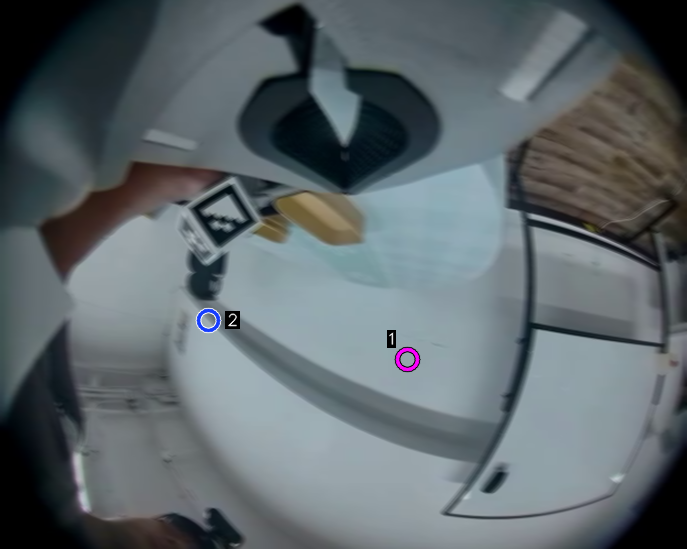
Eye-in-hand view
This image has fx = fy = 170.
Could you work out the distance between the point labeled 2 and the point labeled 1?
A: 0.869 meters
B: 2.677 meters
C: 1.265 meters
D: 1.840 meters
D
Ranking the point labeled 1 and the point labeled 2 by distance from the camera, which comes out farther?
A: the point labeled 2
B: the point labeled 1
A
